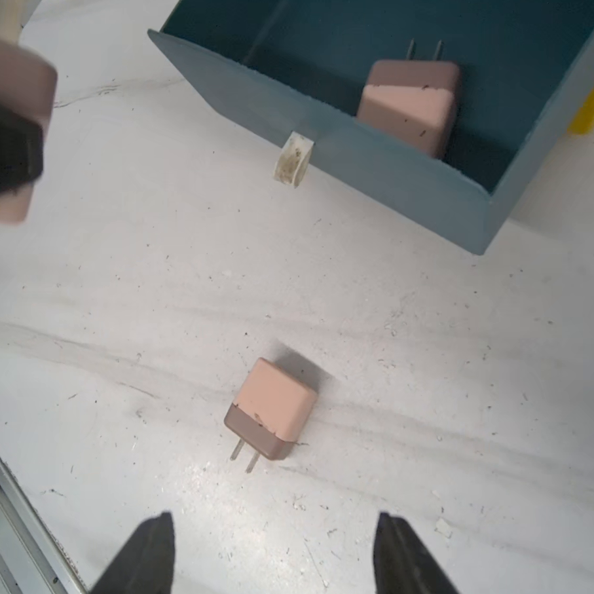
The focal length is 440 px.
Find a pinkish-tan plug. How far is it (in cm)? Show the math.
Location: (270, 412)
Edges: (234, 402), (296, 439)
Size in pixels = √((296 − 234)² + (439 − 402)²) = 72 px
Actual size ≈ 4.3 cm
Distance from the camera = focal length × actual size / size in pixels = 440 × 4.3 / 72 = 26.3 cm
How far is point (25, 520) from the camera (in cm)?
34.3
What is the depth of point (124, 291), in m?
0.369
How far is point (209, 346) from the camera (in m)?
0.322
